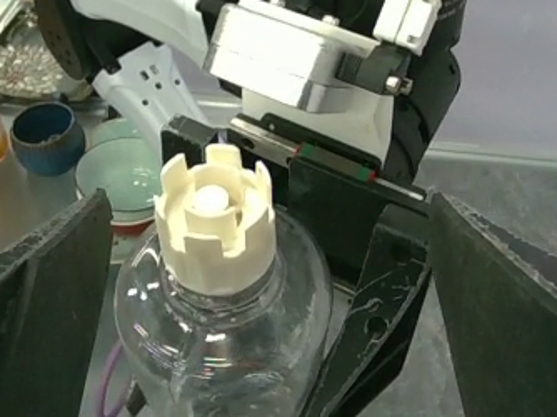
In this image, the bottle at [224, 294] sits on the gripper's left.
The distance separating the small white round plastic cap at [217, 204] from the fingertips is 0.8 inches.
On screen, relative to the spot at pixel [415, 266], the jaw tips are higher.
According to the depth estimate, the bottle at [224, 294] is 6.7 inches from the camera.
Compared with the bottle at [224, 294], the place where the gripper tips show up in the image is higher.
